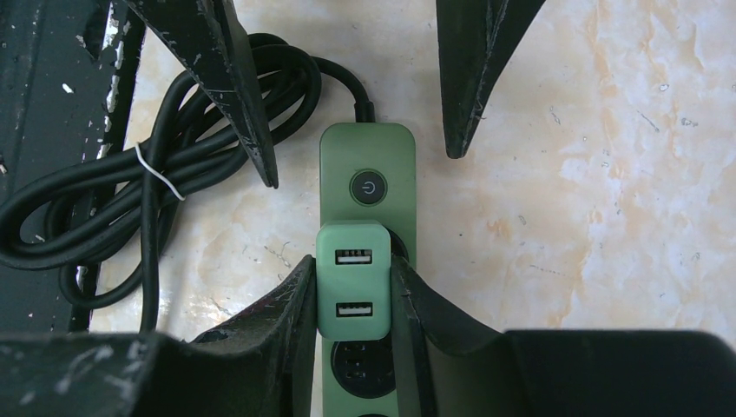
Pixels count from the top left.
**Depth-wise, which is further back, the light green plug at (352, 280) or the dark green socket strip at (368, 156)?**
The dark green socket strip is farther.

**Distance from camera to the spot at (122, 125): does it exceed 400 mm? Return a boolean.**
False

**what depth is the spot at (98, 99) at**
Approximately 193 mm.

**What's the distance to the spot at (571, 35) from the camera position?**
The camera is 213 mm from the spot at (571, 35).

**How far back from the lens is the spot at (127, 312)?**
The camera is 195 mm from the spot at (127, 312).

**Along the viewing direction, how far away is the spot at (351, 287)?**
It's roughly 126 mm from the lens.

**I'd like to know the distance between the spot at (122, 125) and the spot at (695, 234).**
Best guess: 328 mm.

